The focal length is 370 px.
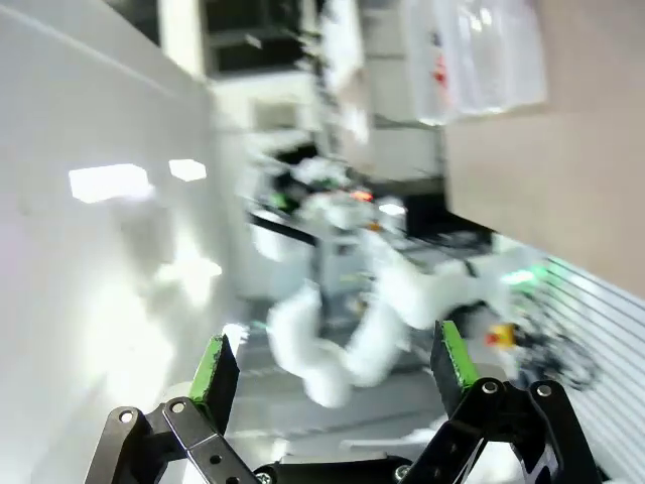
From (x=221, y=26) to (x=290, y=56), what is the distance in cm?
123.8

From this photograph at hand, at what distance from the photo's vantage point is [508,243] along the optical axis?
3.117ft

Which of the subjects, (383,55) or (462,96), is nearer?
(462,96)

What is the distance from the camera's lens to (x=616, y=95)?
0.359m

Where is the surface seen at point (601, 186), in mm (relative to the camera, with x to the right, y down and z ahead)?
(425, -98, 439)

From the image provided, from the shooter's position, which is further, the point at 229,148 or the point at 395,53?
the point at 229,148

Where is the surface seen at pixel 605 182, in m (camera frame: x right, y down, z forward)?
(0.425, -0.102, 0.427)

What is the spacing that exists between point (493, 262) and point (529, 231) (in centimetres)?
26.2

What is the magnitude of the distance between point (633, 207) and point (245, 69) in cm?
584.8

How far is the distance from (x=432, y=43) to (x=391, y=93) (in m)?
2.775

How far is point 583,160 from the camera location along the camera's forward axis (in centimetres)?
46.8

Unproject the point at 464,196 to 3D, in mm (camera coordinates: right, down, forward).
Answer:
(383, -146, 938)

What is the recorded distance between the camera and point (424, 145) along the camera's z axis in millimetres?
3448

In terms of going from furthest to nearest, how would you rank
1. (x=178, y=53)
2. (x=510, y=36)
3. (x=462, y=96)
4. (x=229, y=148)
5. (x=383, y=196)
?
(x=229, y=148) → (x=178, y=53) → (x=383, y=196) → (x=462, y=96) → (x=510, y=36)

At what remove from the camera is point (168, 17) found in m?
4.308

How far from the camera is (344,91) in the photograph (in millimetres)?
2152

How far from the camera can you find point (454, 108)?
2.886 feet

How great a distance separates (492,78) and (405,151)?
116.38 inches

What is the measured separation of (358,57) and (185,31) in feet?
13.666

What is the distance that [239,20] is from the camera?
485.4cm

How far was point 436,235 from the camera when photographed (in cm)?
206.7

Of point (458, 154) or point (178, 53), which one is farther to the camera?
point (178, 53)

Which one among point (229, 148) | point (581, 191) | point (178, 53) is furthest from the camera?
point (229, 148)
